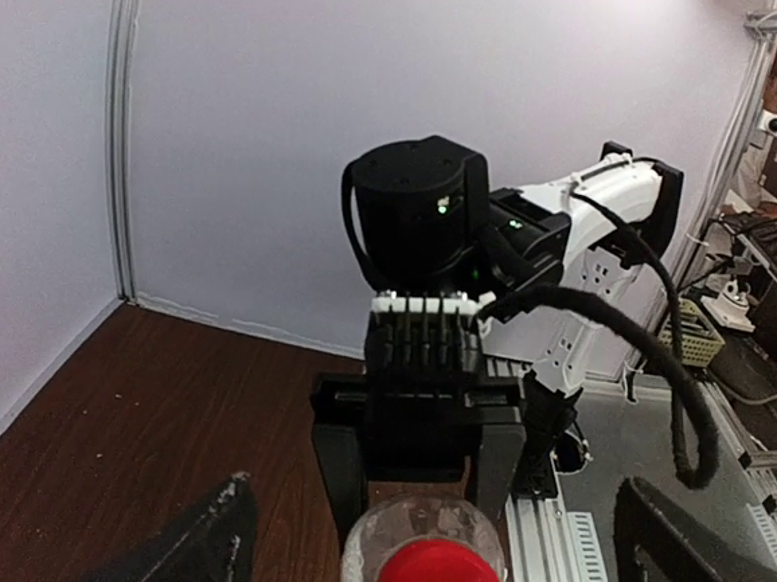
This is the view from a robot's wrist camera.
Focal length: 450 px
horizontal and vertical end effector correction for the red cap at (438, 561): Right: 0.1 cm; down: 1.7 cm
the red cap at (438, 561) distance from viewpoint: 9.5 cm
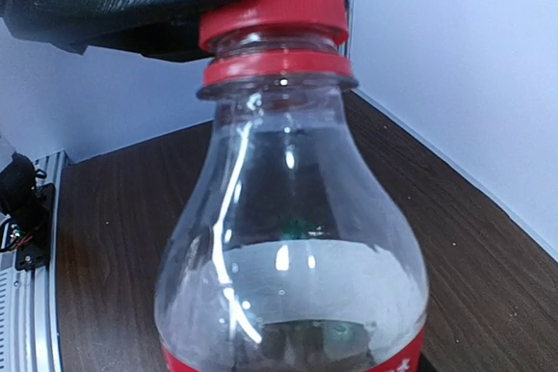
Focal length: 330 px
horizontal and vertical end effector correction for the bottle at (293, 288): Left: 0.2 cm; up: 4.4 cm
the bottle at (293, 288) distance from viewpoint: 5.4 cm
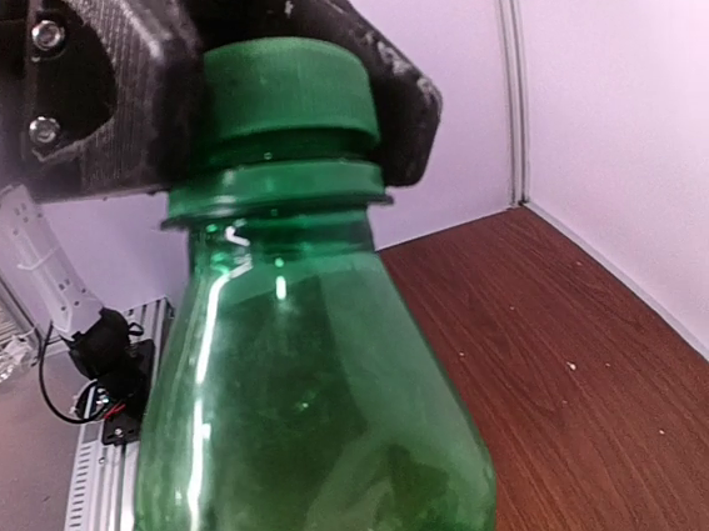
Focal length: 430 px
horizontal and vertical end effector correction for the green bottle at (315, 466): Left: 0.1 cm; up: 4.9 cm
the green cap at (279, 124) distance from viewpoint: 5.1 cm
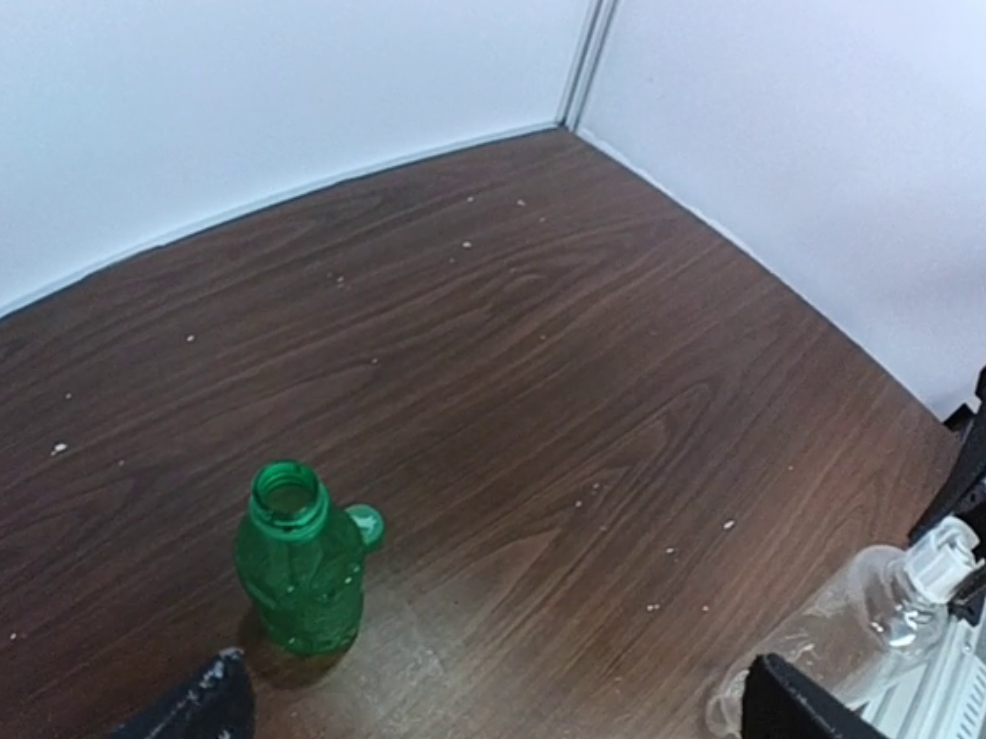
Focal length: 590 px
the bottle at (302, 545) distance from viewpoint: 21.7 cm
